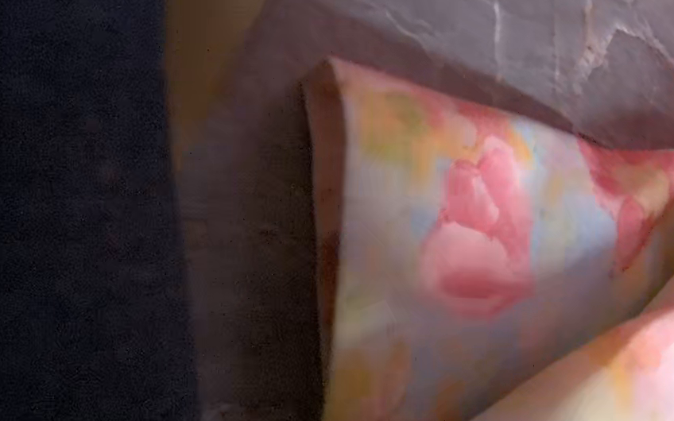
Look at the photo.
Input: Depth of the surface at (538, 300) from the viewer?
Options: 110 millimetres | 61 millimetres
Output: 110 millimetres
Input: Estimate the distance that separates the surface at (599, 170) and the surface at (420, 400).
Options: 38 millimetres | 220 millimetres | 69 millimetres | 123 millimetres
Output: 69 millimetres
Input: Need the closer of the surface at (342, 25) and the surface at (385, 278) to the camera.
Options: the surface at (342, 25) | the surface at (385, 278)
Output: the surface at (385, 278)
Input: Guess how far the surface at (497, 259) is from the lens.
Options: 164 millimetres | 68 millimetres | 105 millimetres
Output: 105 millimetres
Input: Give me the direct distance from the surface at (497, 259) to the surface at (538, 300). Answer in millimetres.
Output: 15 millimetres
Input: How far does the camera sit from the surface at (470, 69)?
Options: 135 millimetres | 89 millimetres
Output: 135 millimetres
